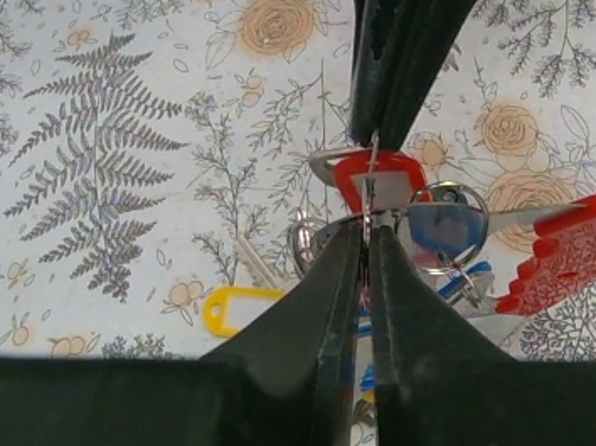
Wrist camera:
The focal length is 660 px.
Q1. Judging by the photo, are the gripper fingertips left of the yellow tag at column 233, row 307 or right of it?
A1. right

Q2. Is the red-tagged key at column 581, row 243 positioned right of where the gripper is? Return a boolean.
A2. true

Q3. The yellow tag at column 233, row 307 stays put; to reach it, must the red-tagged key at column 581, row 243 move farther from the camera or closer to it?
A3. farther

